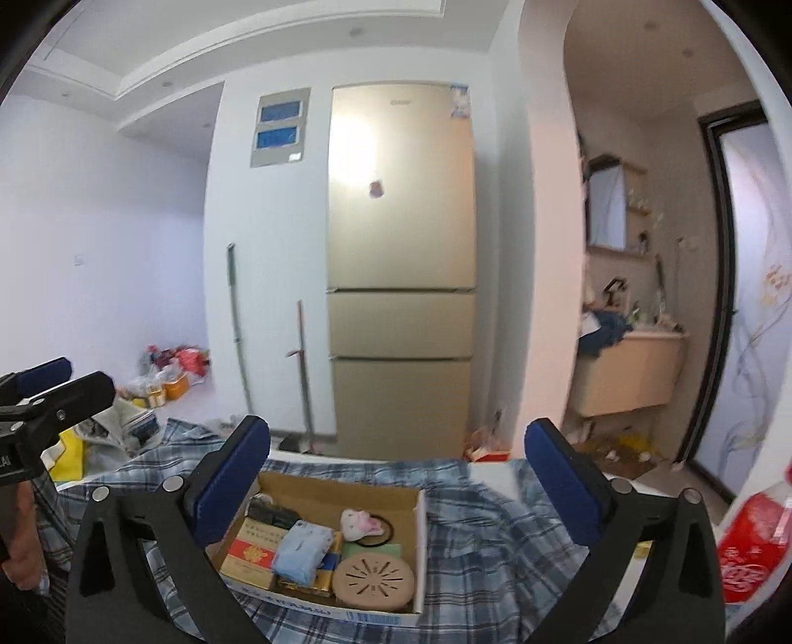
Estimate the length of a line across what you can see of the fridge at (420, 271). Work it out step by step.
Actual size: about 52.2 cm
Edges: (327, 271), (475, 271)
Size in the image = 475 - 327 = 148 px
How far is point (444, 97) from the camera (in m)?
0.891
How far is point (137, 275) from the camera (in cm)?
211.7
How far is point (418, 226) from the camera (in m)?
1.005
